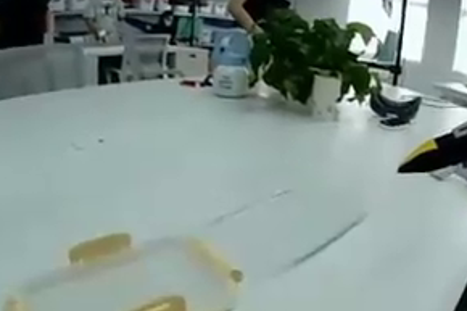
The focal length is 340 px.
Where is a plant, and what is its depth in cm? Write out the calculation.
Position in the image: (292, 49)
Endpoints: (252, 48), (368, 69)
Size in the image = √((368 - 252)² + (69 - 48)²) = 118 px
Physical size ≈ 31.7 cm
Distance = focal length × physical size / size in the image = 340 × 31.7 / 118 = 91.3 cm
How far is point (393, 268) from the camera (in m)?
0.332
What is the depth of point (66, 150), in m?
0.525
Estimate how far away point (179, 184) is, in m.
0.459
